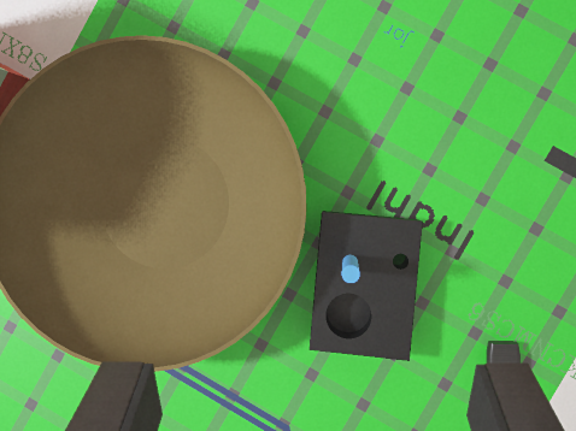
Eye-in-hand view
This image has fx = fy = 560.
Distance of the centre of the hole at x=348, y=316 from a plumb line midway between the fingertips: 2.2 centimetres
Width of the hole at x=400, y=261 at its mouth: 0.8 centimetres
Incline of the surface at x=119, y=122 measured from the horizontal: 22°
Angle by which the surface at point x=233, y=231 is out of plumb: 70°
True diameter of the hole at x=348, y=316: 2.3 centimetres
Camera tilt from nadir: 6°
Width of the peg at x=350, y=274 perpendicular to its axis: 0.8 centimetres
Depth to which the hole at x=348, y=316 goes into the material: 1.3 centimetres
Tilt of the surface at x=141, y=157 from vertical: 90°
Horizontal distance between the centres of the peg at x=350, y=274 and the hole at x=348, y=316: 2.7 centimetres
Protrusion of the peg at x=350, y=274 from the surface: 4.1 centimetres
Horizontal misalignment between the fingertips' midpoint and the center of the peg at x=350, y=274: 1.1 centimetres
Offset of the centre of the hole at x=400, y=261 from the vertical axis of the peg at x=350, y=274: 2.5 centimetres
